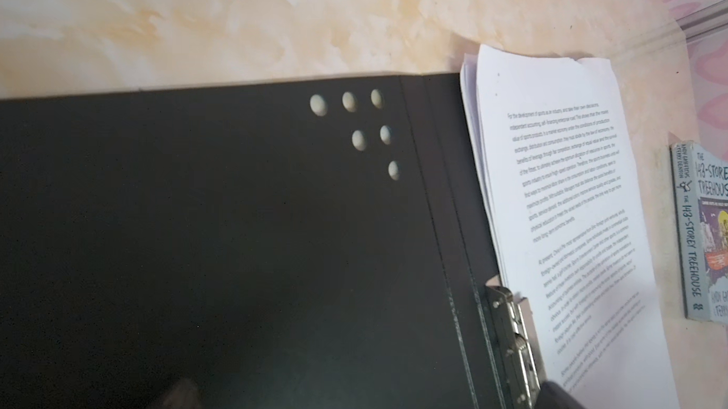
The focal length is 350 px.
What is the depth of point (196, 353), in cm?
10.1
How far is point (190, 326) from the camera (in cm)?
10.1
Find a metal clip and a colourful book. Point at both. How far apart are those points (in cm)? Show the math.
Metal clip: at (516, 333), depth ~ 18.7 cm
Colourful book: at (706, 177), depth ~ 43.5 cm
Gap in the image plane ~ 35.5 cm
Depth gap = 43.5 - 18.7 = 24.8 cm
Straight-line distance = sqrt(gap in the image plane**2 + depth gap**2) = sqrt(35.5**2 + 24.8**2) = 43.3 cm
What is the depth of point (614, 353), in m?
0.266
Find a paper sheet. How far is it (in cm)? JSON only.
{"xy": [555, 159], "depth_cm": 24.5}
